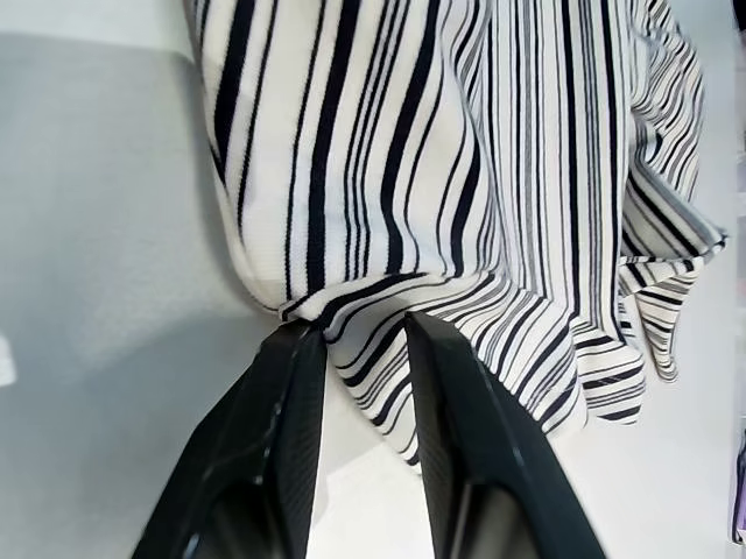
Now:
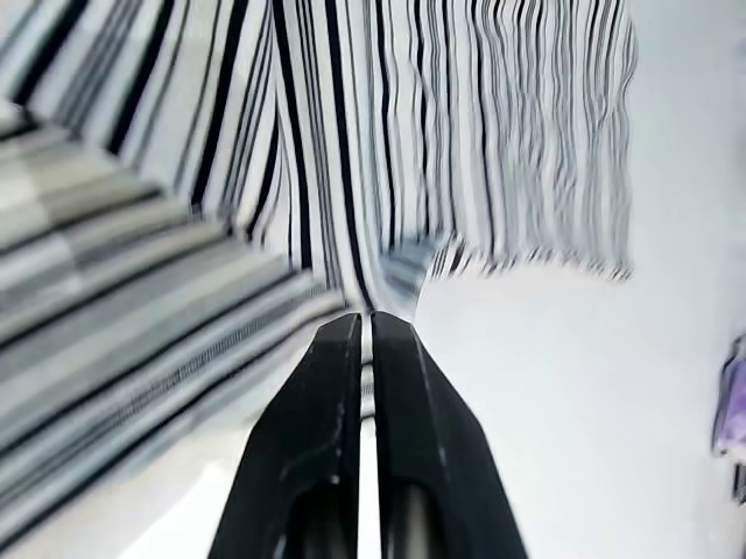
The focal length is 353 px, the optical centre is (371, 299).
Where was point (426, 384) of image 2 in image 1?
on the gripper
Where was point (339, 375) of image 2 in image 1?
on the gripper
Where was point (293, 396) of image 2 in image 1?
on the gripper
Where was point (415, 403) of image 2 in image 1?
on the gripper
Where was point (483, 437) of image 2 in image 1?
on the gripper
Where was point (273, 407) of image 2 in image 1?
on the gripper
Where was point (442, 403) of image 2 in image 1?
on the gripper
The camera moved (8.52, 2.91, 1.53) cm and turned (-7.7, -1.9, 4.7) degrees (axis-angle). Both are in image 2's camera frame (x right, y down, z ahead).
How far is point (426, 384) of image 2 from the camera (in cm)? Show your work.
In image 1: it moves with the camera, so can't triangulate
Estimated depth ≈ 6.5 cm
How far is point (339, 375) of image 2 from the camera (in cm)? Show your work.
In image 1: it moves with the camera, so can't triangulate
Estimated depth ≈ 6.9 cm
